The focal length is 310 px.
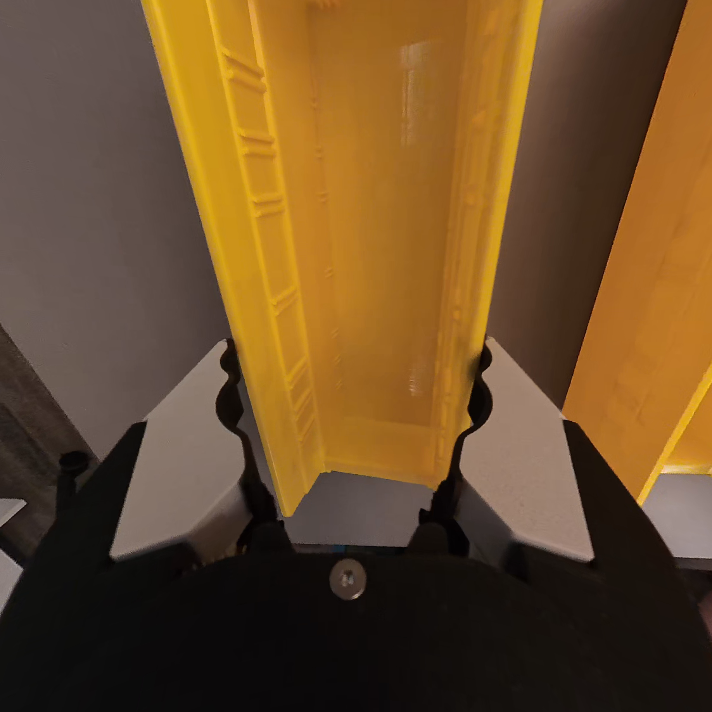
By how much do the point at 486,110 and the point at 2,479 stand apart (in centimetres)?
259.6

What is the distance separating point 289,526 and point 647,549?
38.7 cm

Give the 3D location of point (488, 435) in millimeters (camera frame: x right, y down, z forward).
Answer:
(34, 21, 80)

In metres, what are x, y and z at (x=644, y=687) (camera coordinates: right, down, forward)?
(0.039, 0.045, 0.041)

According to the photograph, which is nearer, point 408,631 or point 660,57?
point 408,631

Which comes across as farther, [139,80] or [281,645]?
[139,80]

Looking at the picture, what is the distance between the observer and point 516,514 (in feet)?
0.203

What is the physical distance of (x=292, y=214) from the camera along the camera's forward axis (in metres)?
0.159

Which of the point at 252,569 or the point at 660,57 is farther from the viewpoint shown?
the point at 660,57

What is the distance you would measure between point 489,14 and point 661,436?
7.30 inches

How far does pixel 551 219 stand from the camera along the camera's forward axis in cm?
19.3

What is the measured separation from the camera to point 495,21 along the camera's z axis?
97mm

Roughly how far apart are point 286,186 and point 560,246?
0.171 m

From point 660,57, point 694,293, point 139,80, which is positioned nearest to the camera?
point 694,293

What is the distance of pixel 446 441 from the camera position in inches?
6.70

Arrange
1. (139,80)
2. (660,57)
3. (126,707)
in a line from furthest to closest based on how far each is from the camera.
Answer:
(139,80)
(660,57)
(126,707)

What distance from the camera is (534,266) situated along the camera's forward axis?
0.206 m

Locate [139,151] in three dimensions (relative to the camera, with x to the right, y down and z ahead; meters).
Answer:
(-0.134, -0.126, 0.197)

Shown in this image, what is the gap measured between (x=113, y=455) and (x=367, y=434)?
0.183m

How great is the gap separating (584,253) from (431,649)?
0.767 feet

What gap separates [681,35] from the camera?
14.6cm

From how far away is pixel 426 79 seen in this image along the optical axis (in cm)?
15.4

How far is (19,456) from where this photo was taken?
155.9 centimetres
